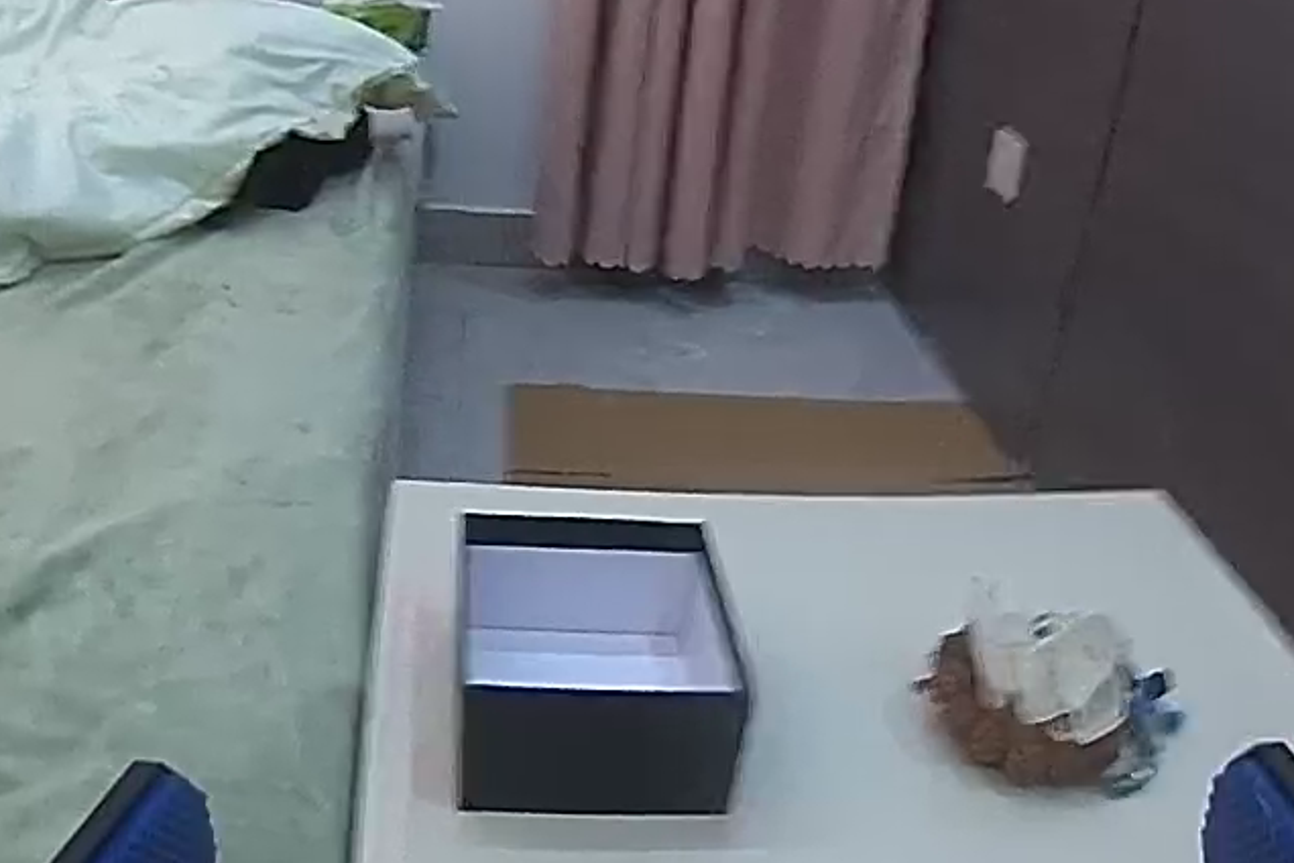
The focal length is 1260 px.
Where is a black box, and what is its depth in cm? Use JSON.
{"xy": [660, 737], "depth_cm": 43.7}
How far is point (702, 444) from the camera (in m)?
1.680
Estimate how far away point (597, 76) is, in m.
1.932
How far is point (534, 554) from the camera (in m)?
0.510
